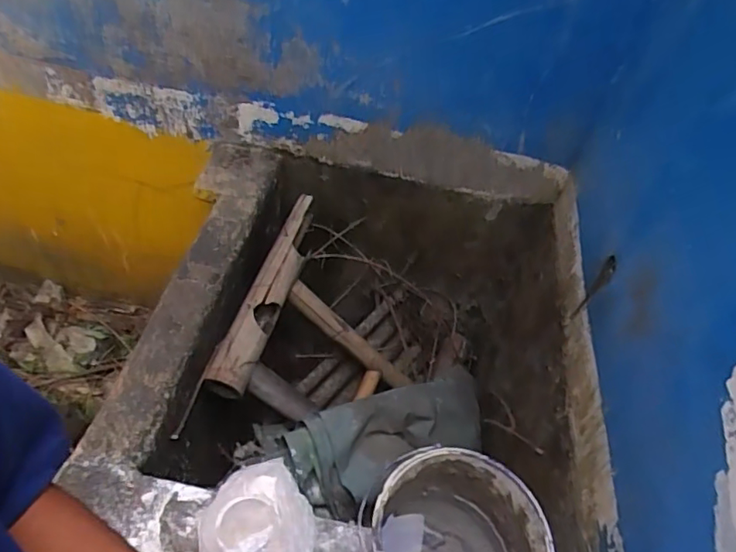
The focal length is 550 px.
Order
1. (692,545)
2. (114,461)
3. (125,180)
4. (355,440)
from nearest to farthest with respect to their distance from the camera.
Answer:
(692,545), (114,461), (355,440), (125,180)

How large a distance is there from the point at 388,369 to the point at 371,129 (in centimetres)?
61.8

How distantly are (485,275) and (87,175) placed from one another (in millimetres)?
1081

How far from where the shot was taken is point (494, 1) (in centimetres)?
101.5

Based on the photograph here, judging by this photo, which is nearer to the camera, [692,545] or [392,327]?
[692,545]

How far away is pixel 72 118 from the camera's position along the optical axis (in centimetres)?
129.6

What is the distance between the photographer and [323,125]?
3.933 ft

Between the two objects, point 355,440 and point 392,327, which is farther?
point 392,327

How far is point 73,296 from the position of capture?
184.0 centimetres

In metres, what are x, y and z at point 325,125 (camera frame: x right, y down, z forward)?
(-0.094, -0.331, 1.199)

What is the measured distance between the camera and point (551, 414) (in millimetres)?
1020

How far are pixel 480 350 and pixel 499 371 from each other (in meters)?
0.182

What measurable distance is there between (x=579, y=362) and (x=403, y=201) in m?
0.558

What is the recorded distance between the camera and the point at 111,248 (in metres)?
1.708

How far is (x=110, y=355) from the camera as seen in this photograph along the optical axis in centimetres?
167.7

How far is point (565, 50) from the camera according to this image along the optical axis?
104.7cm

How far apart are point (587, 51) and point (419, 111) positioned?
1.112ft

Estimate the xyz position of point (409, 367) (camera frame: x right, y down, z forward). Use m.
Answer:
(0.120, 0.270, 1.658)

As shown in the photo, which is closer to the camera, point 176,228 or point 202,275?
point 202,275

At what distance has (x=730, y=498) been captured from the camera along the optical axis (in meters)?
0.520

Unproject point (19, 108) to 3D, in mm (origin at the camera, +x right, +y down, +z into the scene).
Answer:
(-838, -402, 1293)

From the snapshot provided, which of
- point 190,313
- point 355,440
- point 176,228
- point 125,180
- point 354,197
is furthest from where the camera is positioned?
point 176,228

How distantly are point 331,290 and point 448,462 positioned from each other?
88.1cm
